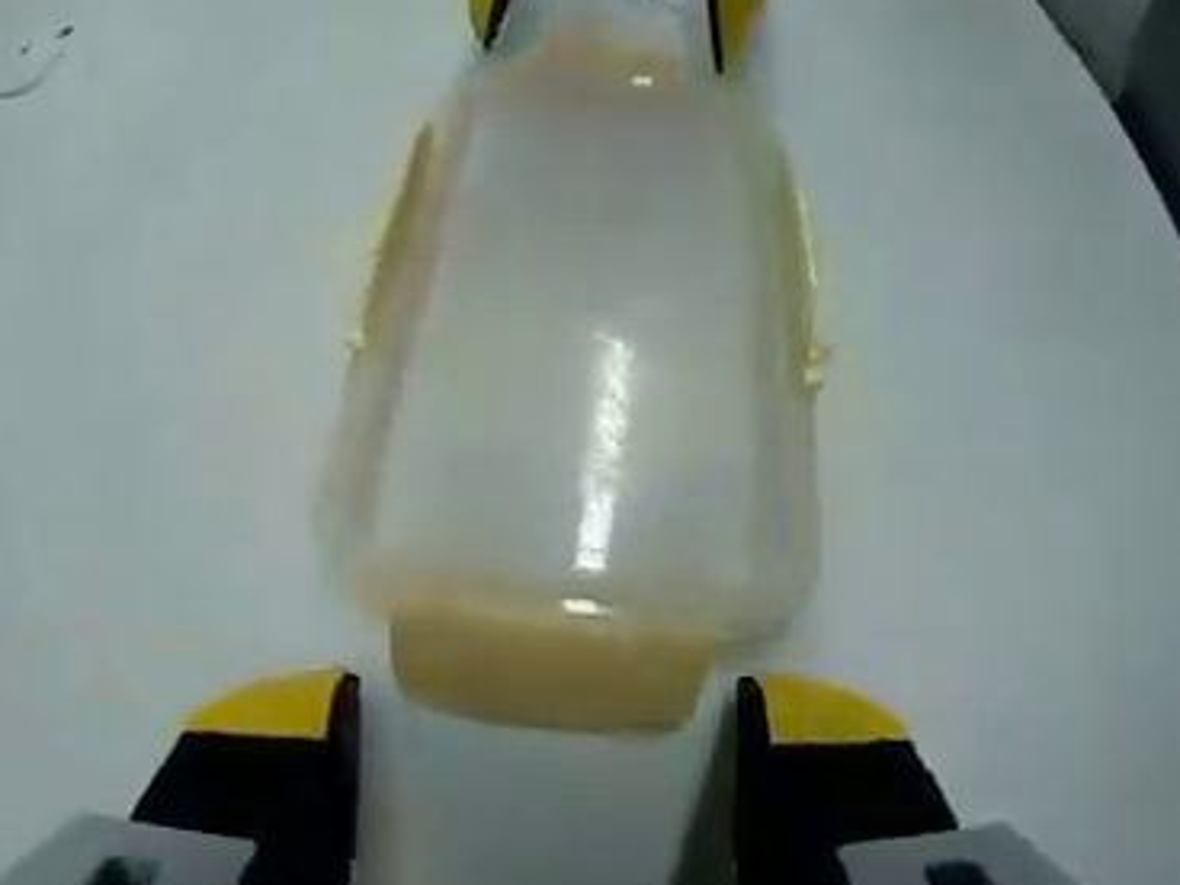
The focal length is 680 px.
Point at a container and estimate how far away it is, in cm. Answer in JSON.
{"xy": [572, 501], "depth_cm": 14.9}
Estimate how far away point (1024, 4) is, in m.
0.28
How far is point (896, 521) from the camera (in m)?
0.14
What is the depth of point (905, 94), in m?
0.23
